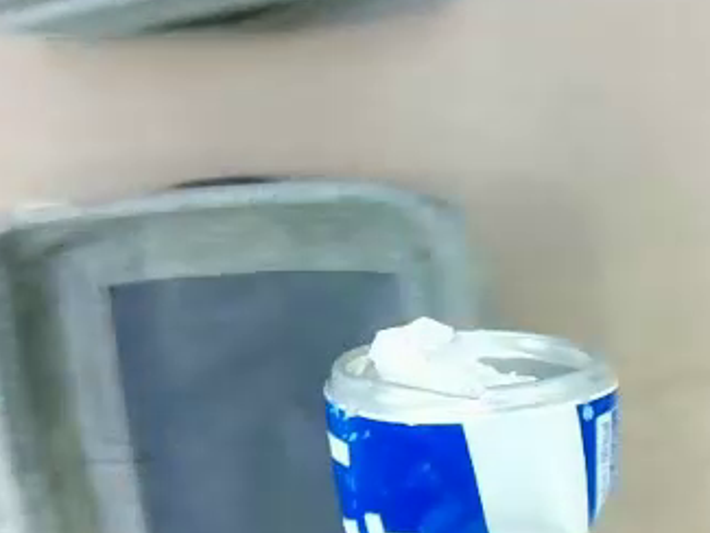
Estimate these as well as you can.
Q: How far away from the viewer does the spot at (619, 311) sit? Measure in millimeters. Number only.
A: 375
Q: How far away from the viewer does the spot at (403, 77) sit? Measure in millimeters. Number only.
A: 381
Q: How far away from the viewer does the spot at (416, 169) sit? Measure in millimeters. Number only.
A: 385
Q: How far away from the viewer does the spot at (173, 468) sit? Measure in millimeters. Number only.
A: 414
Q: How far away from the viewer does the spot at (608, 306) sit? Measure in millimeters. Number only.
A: 376
